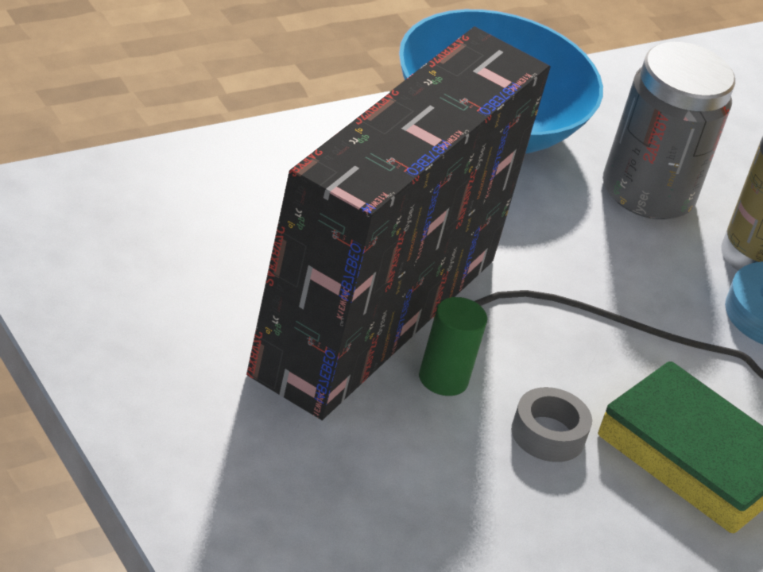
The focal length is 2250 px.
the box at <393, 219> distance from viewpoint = 1.34 meters
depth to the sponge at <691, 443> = 1.42 meters
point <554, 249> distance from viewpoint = 1.59 meters
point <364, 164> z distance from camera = 1.34 meters
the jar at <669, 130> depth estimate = 1.58 meters
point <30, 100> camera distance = 3.09 meters
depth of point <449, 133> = 1.38 meters
